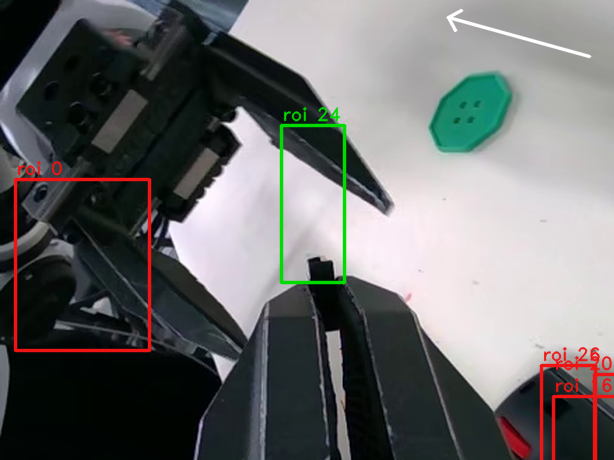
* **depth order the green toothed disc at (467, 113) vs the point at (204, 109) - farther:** the green toothed disc at (467, 113)
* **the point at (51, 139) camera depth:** 5.9 inches
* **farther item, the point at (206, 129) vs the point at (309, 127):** the point at (206, 129)
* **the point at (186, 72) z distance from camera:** 6.3 inches
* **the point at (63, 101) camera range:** 5.9 inches
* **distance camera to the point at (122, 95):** 5.9 inches
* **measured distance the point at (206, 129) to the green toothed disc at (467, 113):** 6.8 inches
